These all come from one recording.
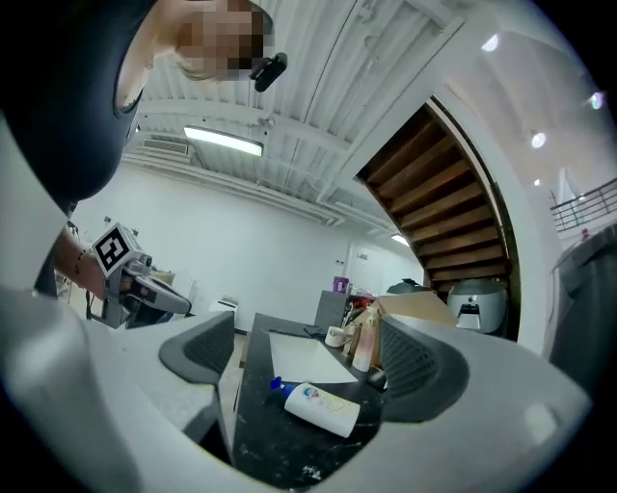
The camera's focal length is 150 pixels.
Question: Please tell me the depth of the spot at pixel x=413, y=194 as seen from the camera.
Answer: 1.53 m.

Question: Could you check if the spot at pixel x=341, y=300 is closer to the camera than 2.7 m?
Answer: yep

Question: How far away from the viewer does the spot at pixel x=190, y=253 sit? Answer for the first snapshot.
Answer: About 2.24 m from the camera.

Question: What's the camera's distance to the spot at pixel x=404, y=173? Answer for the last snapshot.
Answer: Looks like 1.46 m.

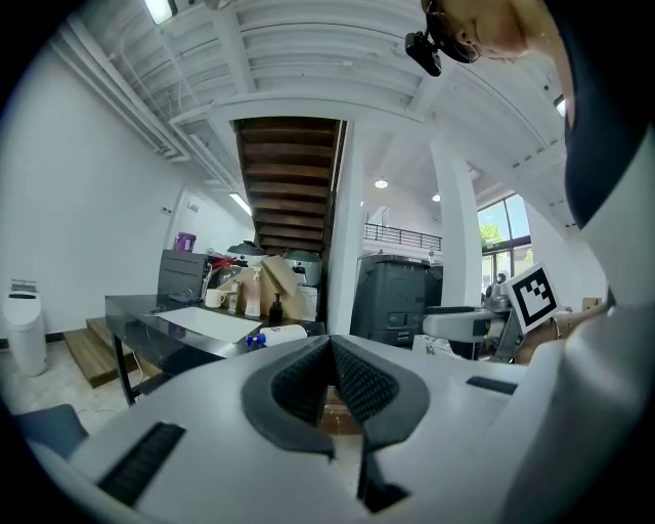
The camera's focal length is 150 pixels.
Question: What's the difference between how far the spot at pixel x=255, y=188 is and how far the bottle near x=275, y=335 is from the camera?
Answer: The gap is 1.59 m.

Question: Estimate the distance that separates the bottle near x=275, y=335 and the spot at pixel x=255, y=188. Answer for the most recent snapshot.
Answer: 2.23 m

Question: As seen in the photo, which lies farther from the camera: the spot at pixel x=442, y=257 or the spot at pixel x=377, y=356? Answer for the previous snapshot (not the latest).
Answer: The spot at pixel x=442, y=257 is the farther one.

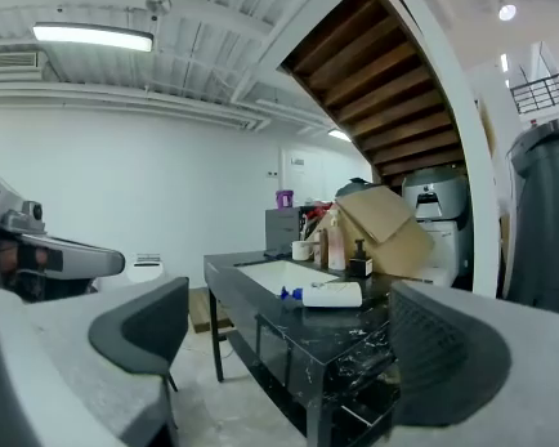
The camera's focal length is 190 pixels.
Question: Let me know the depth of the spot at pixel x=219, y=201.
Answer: Maybe 2.76 m.

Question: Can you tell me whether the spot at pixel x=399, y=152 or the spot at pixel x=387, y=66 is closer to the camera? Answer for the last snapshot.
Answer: That would be the spot at pixel x=387, y=66.

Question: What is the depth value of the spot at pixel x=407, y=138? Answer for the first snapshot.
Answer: I'd say 1.18 m.

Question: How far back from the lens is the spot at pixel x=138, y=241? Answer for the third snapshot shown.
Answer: Maybe 2.23 m.

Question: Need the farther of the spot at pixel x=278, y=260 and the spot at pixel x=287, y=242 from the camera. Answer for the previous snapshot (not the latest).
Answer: The spot at pixel x=287, y=242.

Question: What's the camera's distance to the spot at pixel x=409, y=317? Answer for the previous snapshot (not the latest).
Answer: 1.10 m.

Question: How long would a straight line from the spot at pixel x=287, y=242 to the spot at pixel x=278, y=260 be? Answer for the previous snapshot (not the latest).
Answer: They're about 1.84 m apart.

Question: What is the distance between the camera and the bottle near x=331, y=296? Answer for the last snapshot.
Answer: About 0.46 m from the camera.

